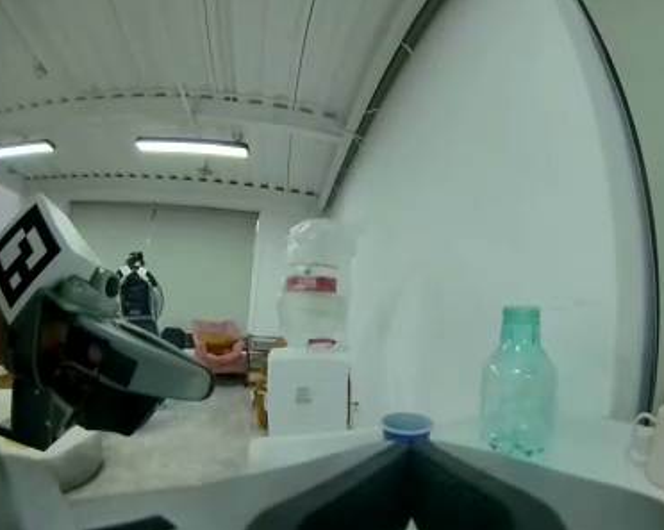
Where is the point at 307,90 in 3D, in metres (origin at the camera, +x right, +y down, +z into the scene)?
(-0.281, -1.573, 2.345)

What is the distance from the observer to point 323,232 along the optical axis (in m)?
1.017

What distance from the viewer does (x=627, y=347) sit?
0.840ft

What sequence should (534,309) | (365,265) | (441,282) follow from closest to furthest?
(534,309) < (441,282) < (365,265)

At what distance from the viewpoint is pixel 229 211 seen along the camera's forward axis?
4336 mm

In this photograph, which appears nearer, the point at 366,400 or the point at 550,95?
the point at 550,95

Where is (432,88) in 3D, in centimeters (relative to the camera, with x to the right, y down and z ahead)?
(42.7, -86.4, 114.1)

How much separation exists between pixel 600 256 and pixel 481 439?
0.391 meters

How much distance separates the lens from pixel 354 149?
2885 millimetres

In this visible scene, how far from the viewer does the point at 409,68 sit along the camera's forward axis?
1.543 meters

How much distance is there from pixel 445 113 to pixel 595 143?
751 mm

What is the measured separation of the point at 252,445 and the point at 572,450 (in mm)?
486

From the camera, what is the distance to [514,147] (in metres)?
0.569

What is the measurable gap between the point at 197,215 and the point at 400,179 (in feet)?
12.480

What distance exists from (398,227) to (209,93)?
238.0cm

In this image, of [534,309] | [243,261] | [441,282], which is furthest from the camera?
[243,261]

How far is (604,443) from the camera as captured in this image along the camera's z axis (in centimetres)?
21.2

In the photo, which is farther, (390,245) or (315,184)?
(315,184)

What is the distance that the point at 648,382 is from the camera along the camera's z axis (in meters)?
0.237

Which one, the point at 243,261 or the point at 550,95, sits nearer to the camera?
the point at 550,95

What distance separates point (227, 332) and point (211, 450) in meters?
2.274

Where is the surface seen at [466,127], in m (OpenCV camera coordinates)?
(0.429, -0.489, 0.811)

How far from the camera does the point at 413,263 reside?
1.090 meters
